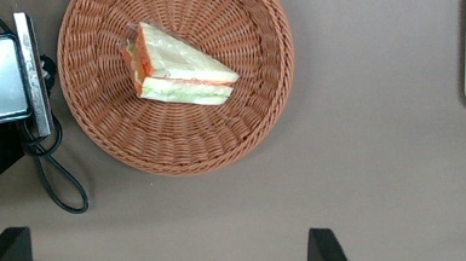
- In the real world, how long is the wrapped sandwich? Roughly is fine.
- 0.14m
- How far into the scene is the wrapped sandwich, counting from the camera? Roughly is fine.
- 0.51m
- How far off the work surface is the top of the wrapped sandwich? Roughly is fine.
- 0.13m
